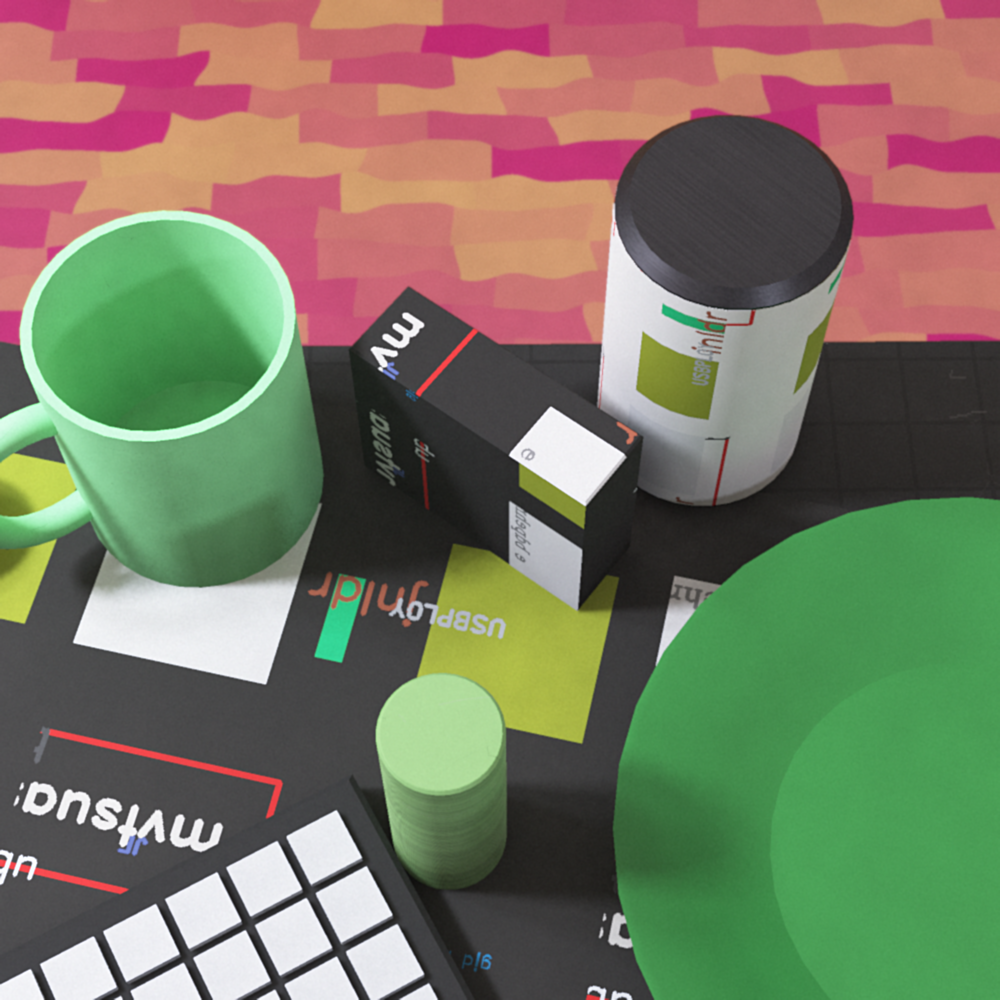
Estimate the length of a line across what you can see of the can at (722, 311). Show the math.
True size ≈ 6.4 cm
Edge pixels: (607, 281), (823, 339)
Apparent size = √((823 - 607)² + (339 - 281)²) = 224 px
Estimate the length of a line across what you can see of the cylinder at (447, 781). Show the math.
True size ≈ 3.3 cm
Edge pixels: (383, 781), (505, 781)
Apparent size = 505 - 383 = 122 px
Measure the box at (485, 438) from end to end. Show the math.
True size ≈ 10.7 cm
Edge pixels: (351, 347), (630, 537)
Apparent size = √((630 - 351)² + (537 - 347)²) = 338 px
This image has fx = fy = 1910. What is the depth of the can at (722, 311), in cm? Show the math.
Distance from the camera = focal length · true size / apparent size = 1910 · 6.4 / 224 = 54.6 cm
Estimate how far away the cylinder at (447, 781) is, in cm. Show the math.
Distance from the camera = focal length · true size / apparent size = 1910 · 3.3 / 122 = 51.7 cm
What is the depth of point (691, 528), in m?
0.61
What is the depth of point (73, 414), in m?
0.52
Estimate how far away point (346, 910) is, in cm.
53.7
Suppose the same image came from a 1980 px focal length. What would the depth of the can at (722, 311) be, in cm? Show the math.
Distance from the camera = focal length · true size / apparent size = 1980 · 6.4 / 224 = 56.6 cm
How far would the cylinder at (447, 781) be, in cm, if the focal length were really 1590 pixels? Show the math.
Distance from the camera = focal length · true size / apparent size = 1590 · 3.3 / 122 = 43.0 cm
